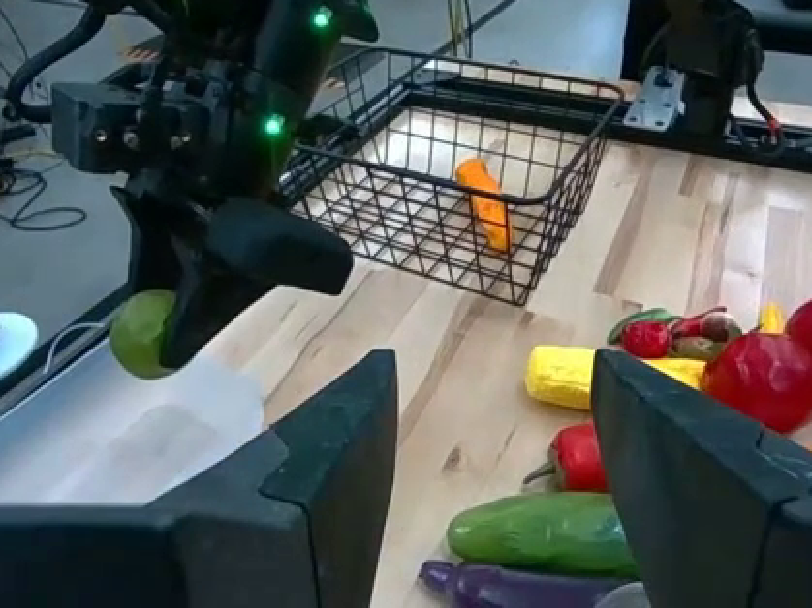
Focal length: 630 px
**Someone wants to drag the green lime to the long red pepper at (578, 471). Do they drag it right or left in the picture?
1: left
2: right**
2

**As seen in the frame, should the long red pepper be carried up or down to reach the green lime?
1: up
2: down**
1

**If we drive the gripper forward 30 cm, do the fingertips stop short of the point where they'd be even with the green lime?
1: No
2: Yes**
1

